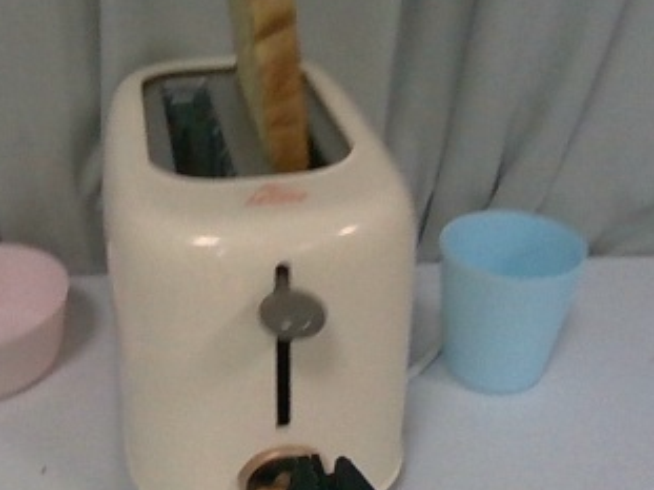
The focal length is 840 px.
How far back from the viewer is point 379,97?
19.35 inches

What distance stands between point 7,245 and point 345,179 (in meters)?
0.283

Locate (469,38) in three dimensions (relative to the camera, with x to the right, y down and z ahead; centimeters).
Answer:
(8.1, -11.9, 50.3)

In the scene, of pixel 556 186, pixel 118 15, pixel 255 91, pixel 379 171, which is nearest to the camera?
pixel 379 171

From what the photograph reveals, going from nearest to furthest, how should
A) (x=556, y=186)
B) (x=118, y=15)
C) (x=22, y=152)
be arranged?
(x=118, y=15)
(x=22, y=152)
(x=556, y=186)

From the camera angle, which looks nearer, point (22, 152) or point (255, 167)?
point (255, 167)

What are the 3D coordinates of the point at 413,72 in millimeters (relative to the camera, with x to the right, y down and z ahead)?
(49, -101, 509)

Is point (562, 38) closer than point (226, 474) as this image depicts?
No

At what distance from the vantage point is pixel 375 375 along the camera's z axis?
0.354 meters

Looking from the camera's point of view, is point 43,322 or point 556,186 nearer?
point 43,322

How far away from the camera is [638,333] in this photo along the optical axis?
552 millimetres

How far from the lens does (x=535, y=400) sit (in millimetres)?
486

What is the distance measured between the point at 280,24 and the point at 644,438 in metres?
0.292

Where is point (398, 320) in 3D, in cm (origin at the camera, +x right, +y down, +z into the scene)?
(2.9, 3.2, 35.4)

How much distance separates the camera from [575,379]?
50.6cm

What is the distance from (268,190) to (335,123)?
0.086 metres

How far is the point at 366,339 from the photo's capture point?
0.342 metres

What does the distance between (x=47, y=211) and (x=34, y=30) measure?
4.74 inches

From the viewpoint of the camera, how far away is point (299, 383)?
33.7 cm

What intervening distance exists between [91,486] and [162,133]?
179mm

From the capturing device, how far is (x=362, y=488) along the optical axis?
3.55 inches

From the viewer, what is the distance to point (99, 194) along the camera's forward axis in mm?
523

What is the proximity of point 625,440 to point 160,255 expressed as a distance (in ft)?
0.932
